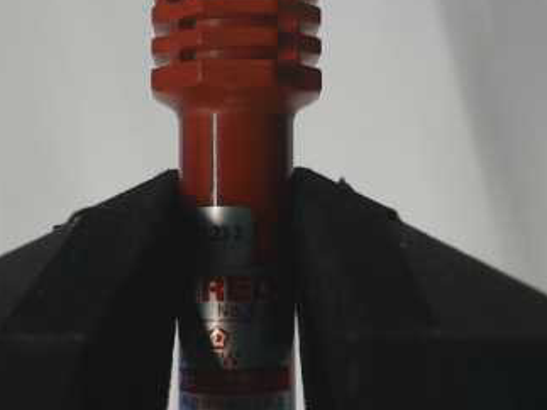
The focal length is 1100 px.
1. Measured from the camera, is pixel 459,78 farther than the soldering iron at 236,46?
Yes
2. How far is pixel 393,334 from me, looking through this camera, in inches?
3.5 inches
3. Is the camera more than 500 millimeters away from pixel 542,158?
No
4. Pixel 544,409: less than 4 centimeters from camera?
No
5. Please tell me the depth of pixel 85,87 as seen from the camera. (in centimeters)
23.8 centimeters
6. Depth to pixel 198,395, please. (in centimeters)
14.9 centimeters
